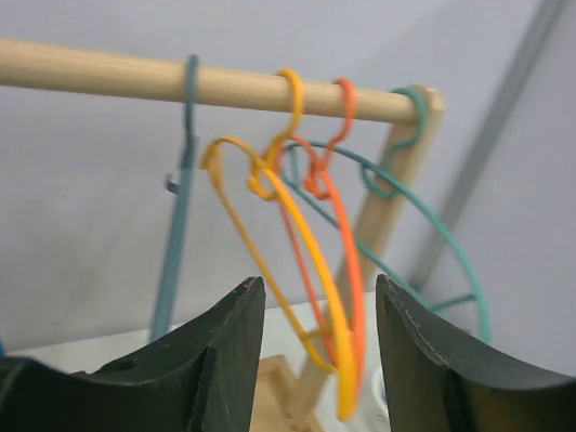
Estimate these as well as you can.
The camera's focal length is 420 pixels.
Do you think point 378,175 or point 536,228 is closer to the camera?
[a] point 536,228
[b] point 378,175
[b]

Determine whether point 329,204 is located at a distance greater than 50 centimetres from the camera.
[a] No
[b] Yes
[b]

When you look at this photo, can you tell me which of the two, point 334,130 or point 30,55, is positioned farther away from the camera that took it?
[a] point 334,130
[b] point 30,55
[a]

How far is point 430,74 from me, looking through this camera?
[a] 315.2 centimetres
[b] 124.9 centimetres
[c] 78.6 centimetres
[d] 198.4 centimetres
[c]

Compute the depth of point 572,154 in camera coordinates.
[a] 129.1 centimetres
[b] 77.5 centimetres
[b]

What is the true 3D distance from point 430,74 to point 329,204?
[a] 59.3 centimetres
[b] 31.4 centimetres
[b]

